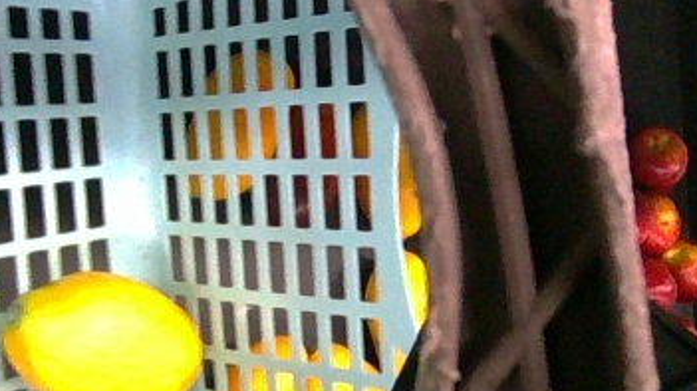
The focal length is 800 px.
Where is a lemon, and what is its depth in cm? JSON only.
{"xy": [96, 342], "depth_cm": 30.9}
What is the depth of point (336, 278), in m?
0.311
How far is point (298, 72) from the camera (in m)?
0.311
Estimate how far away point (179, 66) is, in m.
0.343
